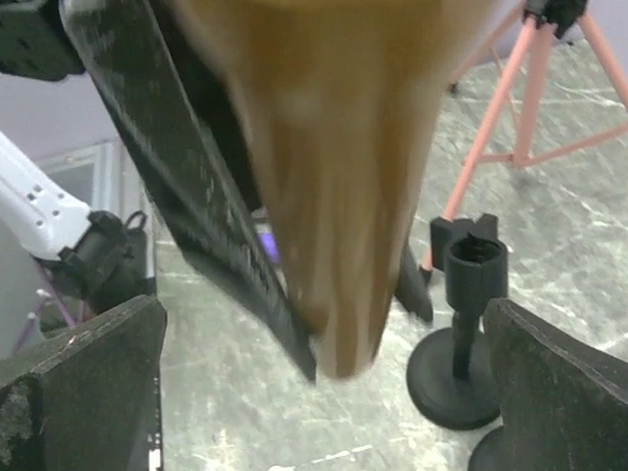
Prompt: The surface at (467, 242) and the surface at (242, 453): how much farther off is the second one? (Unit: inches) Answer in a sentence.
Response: The surface at (242, 453) is farther by 6.8 in.

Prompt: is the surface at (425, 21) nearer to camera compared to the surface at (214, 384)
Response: yes

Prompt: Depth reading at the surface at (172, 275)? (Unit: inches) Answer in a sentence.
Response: That's 28.4 in.

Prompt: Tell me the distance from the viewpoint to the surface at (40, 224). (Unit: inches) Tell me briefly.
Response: 21.7 in, roughly.

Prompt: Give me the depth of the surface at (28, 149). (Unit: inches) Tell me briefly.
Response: 34.3 in from the camera.

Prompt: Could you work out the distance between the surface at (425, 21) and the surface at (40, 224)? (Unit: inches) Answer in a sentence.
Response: It comes to 21.8 in.

